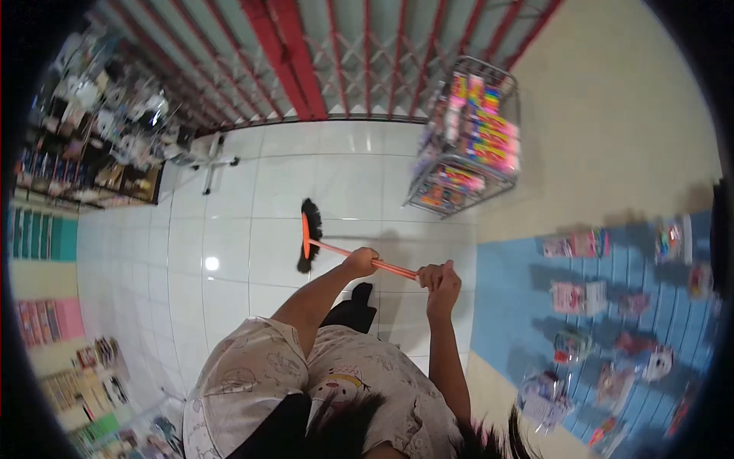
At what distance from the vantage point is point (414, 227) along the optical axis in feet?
4.22

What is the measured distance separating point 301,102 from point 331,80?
0.820ft

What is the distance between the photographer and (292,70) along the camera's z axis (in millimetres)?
878

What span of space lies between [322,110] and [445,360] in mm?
1385

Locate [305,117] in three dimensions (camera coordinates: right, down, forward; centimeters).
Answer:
(-39.7, -75.1, 130.4)

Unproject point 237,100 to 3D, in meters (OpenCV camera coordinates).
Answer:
(-0.790, -0.823, 1.076)

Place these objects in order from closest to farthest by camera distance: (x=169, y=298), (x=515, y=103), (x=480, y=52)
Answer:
(x=515, y=103)
(x=480, y=52)
(x=169, y=298)

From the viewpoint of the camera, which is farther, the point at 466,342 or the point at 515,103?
the point at 466,342

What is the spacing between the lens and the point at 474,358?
1154 millimetres

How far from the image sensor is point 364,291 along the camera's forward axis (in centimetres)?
128.3

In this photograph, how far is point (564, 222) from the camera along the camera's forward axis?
661 millimetres

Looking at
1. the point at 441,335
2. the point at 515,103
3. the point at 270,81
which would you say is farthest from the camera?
the point at 270,81

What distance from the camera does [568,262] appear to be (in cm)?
55.1

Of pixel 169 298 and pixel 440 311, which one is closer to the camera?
pixel 440 311

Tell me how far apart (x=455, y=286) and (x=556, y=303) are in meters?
0.39

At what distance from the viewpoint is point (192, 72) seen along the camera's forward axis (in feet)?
2.27

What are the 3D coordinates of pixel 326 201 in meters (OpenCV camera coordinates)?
(-0.245, -0.213, 1.346)

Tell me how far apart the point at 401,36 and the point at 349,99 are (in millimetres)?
573

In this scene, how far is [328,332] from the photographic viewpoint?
540 mm

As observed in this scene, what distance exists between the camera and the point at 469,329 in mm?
1279

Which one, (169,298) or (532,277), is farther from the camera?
(169,298)

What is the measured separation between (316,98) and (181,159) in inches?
31.90

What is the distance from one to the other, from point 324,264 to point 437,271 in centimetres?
92.9
